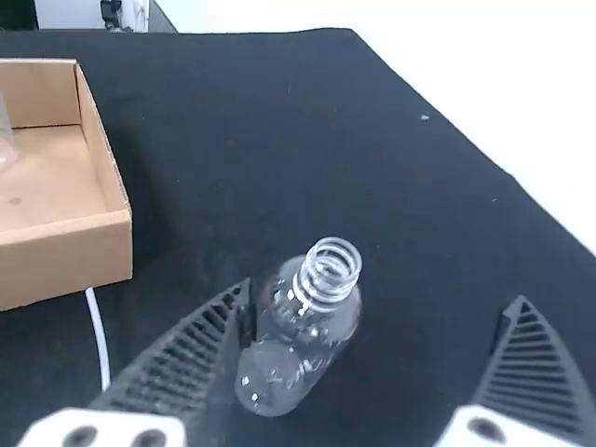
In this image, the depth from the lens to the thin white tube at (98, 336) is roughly 20.9 cm.
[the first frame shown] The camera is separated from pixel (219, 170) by 30.0 cm.
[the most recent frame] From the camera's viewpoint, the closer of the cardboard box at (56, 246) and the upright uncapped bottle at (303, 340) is the upright uncapped bottle.
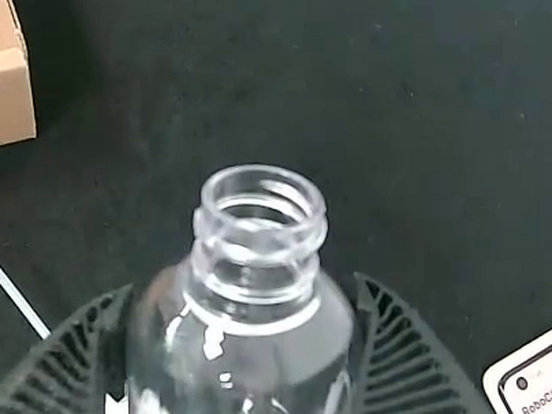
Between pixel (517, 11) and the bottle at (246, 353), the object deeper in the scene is pixel (517, 11).
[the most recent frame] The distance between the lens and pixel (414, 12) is 30.3 cm.
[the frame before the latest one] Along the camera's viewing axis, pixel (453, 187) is 35.4 cm out.
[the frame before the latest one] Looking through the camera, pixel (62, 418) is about 7.5 cm away.
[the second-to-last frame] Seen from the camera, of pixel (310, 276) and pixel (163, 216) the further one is pixel (163, 216).
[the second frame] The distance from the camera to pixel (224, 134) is 25.3 cm.
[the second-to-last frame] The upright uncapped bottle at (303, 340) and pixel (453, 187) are 24.6 cm apart.
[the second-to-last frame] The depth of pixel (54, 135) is 27.7 cm.
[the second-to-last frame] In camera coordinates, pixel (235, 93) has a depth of 36.1 cm.
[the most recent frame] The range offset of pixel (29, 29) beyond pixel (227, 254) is 14.0 cm.
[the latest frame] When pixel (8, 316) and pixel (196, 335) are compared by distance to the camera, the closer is pixel (196, 335).
